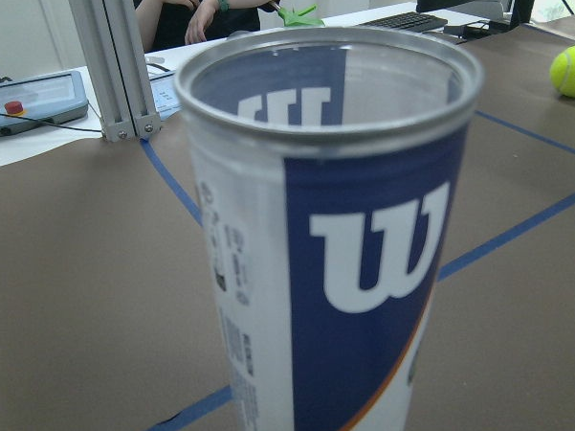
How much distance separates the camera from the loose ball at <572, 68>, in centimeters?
About 58.3 centimeters

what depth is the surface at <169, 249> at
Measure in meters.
About 0.383 meters

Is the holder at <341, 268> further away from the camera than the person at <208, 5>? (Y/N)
N

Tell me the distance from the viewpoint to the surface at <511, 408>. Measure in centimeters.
About 26.0 centimeters

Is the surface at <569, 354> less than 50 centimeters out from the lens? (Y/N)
Y

